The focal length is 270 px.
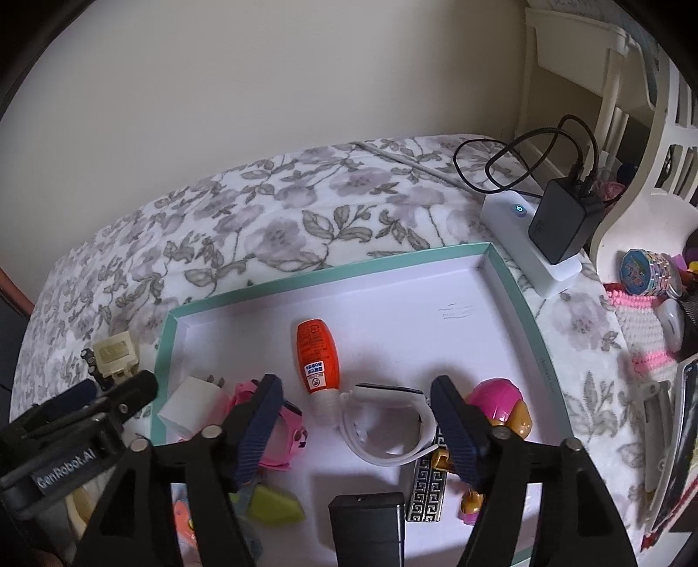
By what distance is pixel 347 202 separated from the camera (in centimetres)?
28.3

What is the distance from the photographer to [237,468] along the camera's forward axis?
6.1cm

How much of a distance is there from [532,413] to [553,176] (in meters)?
0.35

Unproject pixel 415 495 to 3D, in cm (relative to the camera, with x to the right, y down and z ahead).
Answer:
(3.6, 10.8, 12.4)

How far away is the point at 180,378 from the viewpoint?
0.645ft

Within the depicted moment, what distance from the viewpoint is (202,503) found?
4.3 cm

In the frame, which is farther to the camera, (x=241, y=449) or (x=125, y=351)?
(x=125, y=351)

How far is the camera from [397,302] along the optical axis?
0.21 metres

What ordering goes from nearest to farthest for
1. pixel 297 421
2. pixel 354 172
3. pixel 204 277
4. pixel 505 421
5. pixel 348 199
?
pixel 505 421 < pixel 297 421 < pixel 204 277 < pixel 348 199 < pixel 354 172

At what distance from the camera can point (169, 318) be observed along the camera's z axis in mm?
201

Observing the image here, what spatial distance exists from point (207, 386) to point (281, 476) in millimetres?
82

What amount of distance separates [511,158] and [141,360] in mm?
554

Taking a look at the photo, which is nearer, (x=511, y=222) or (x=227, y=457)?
(x=227, y=457)

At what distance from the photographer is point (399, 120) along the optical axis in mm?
362

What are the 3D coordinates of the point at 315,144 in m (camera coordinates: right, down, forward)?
(-0.064, -0.270, 0.384)

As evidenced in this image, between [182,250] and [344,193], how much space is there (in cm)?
21.4

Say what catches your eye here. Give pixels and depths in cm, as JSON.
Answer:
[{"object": "black charger", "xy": [562, 227], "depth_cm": 15.1}, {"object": "orange glue bottle", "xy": [318, 356], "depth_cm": 17.3}, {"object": "white power strip", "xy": [532, 248], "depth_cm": 19.1}, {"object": "white wristband", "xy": [384, 425], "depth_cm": 16.3}, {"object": "black-and-white patterned block", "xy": [430, 490], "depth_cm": 12.4}]

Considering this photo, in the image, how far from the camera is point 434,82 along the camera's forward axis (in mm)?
306
